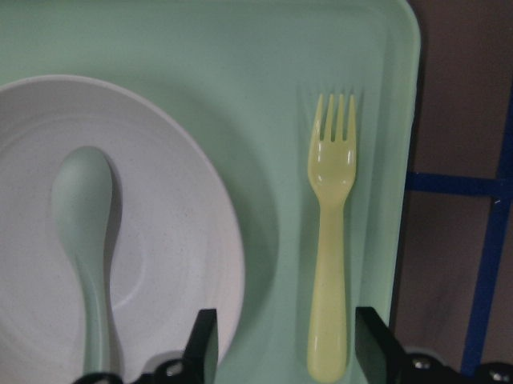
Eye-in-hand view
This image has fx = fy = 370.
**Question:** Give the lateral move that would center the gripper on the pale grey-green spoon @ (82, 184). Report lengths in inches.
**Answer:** left 4.3 inches

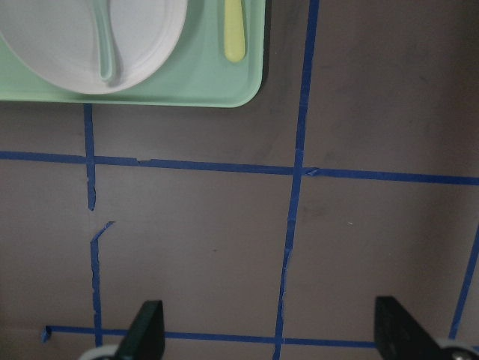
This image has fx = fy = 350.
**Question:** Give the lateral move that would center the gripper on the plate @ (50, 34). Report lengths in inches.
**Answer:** left 8.5 inches

